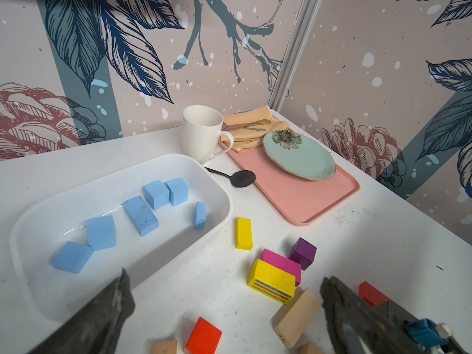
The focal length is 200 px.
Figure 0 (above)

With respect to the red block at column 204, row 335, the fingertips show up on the right side of the frame.
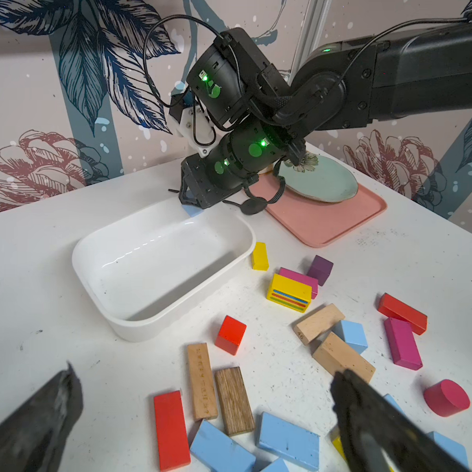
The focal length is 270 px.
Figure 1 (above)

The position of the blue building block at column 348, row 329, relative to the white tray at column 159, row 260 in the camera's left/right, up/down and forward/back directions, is 26.2cm to the right, 7.8cm down and 8.4cm back.
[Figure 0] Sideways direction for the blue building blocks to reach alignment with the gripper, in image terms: right.
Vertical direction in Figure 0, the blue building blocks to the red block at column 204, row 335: down.
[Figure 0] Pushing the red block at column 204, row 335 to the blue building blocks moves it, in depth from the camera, farther
